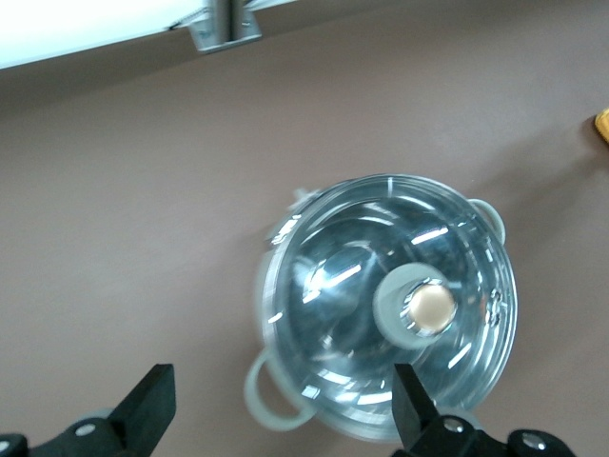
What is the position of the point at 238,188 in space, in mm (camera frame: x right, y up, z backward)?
(-86, 55, -458)

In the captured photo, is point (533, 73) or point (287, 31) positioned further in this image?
point (533, 73)

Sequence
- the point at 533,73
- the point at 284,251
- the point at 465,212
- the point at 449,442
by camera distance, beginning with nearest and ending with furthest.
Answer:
the point at 449,442 → the point at 284,251 → the point at 465,212 → the point at 533,73

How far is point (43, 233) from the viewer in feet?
1.339

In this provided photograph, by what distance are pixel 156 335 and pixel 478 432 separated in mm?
392

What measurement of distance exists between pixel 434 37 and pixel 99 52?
17.96 inches

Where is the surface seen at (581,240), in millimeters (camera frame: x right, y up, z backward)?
(415, -12, -553)

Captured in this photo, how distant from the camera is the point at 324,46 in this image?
1.652 ft

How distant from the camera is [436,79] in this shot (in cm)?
53.3

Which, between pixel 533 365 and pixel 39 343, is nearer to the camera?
pixel 39 343

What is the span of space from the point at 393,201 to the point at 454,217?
6.1cm

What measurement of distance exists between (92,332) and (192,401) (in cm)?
13.6

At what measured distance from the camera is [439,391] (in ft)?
1.130

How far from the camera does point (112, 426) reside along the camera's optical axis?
0.110 metres

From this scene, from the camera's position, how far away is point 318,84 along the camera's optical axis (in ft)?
1.625

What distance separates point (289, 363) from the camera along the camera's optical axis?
32.1 centimetres

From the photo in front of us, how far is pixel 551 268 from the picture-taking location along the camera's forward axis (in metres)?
0.536

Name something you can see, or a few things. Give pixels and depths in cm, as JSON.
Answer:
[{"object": "metal bracket", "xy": [225, 25], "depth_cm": 45.2}, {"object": "lid", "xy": [381, 305], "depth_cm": 30.7}, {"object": "loop handle", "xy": [271, 400], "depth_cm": 43.7}]
